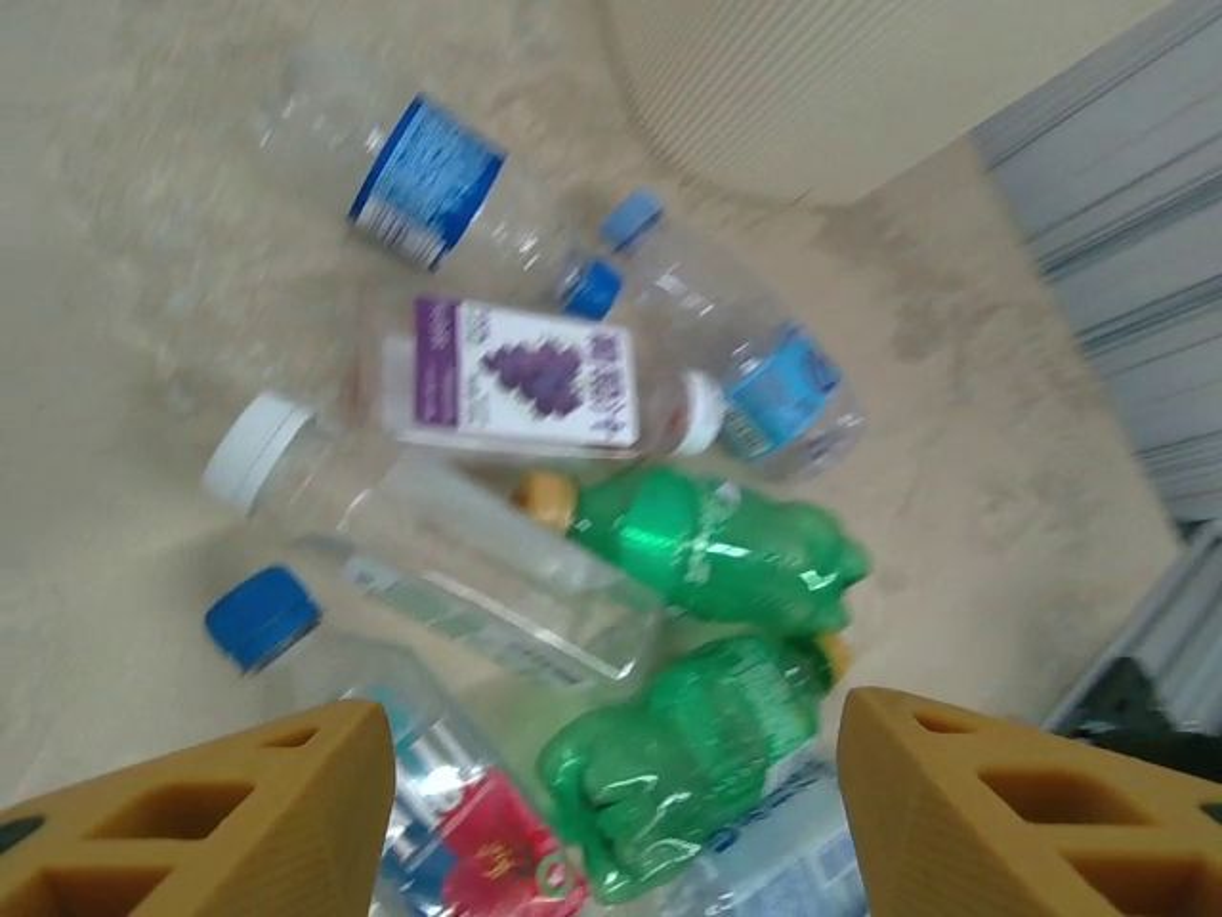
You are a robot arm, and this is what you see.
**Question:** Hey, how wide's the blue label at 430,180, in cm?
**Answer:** I'd put it at 4.0 cm.

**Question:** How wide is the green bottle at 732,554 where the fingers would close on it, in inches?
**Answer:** About 2.0 in across.

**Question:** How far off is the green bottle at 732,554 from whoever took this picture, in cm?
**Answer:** 29.7 cm or so.

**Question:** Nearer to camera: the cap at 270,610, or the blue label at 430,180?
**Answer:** The cap is closer to the camera.

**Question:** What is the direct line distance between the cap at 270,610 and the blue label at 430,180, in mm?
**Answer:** About 168 mm apart.

